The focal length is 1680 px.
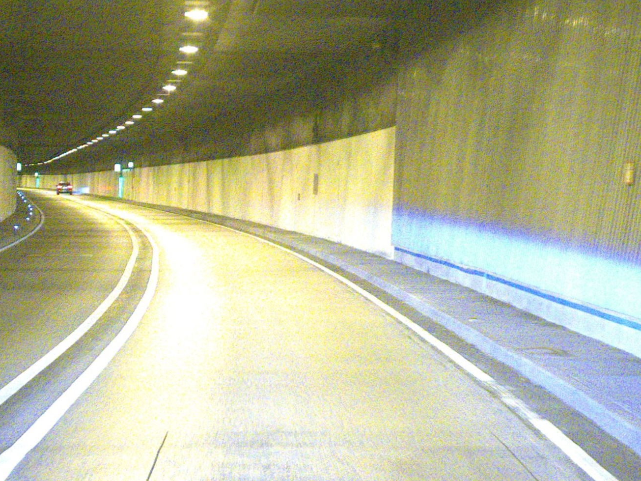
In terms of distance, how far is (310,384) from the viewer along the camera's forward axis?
43.1ft

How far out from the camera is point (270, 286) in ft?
83.9

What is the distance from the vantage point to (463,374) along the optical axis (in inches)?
548

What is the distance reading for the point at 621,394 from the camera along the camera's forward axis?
1142 centimetres

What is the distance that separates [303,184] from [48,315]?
35029mm

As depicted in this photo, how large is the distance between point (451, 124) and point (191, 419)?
16607mm

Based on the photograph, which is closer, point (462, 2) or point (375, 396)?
point (375, 396)

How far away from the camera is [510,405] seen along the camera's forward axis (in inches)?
467

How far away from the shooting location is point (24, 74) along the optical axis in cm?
5339

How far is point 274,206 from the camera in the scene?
207 ft

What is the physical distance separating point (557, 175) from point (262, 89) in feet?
140

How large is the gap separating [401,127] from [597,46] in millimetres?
17636

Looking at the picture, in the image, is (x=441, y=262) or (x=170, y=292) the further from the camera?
(x=441, y=262)

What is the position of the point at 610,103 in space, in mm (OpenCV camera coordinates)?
(2722, -1279, 15770)

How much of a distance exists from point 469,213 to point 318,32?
13364 millimetres

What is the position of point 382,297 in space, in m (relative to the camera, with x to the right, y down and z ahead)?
(0.86, 0.78, 23.47)

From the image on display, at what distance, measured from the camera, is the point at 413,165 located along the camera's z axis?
105 feet

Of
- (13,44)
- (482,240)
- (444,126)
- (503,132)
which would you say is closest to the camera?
(503,132)

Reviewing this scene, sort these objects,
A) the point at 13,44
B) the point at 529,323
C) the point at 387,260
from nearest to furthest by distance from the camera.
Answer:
1. the point at 529,323
2. the point at 387,260
3. the point at 13,44

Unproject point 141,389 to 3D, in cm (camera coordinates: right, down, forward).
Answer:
(-136, 112, 1277)

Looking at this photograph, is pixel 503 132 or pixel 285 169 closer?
pixel 503 132

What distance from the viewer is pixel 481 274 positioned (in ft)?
79.4

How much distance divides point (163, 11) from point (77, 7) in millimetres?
2135
